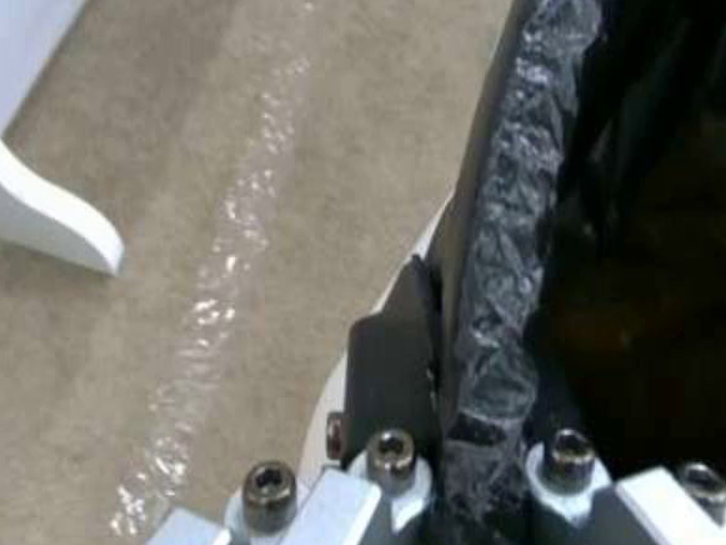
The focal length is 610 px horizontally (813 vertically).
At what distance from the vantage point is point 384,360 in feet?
0.375

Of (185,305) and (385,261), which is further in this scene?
(385,261)

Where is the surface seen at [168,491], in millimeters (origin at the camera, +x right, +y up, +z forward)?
(-158, -134, 497)

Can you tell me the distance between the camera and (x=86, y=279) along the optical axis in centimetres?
56.0

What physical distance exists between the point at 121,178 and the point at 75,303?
111mm

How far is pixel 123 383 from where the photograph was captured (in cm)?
52.7

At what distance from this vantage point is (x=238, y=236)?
0.612 m

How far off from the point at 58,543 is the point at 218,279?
21.5cm

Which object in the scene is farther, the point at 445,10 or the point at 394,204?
the point at 445,10

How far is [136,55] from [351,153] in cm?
24.7

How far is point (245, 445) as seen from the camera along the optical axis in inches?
20.75

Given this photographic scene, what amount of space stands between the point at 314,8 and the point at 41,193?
37.9 centimetres

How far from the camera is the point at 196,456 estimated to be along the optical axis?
1.688ft

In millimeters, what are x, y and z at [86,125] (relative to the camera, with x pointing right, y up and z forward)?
(-278, 111, 630)

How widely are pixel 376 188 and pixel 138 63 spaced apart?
0.277m

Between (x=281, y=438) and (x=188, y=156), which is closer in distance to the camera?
(x=281, y=438)

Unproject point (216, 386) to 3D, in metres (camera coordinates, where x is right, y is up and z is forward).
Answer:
(-0.129, -0.076, 0.543)

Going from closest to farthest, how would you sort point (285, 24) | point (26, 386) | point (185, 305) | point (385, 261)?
point (26, 386), point (185, 305), point (385, 261), point (285, 24)

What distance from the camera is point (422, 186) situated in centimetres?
69.2

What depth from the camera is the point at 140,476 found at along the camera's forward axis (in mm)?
498

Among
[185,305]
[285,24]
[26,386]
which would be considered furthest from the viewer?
[285,24]

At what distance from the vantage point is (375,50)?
76.6 cm

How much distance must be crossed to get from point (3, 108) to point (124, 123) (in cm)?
10.8
